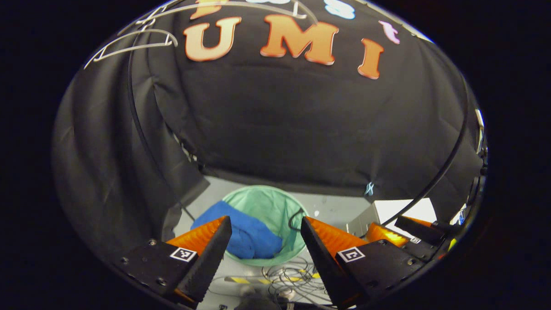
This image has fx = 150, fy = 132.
Give me the depth of the round mint-green laundry hamper at column 273, row 205. In m, please. 0.684 m
Determine whether the blue garment at column 250, row 237 is positioned at a distance of less than 0.3 m from the camera. (Y/N) N
Depth-wise, the point at column 235, row 218 or the point at column 151, row 119: which comes first? the point at column 235, row 218
The point at column 338, row 215 — depth? In m, please. 1.004 m
What distance separates the point at column 254, row 234 from the camera? In m, please. 0.578 m
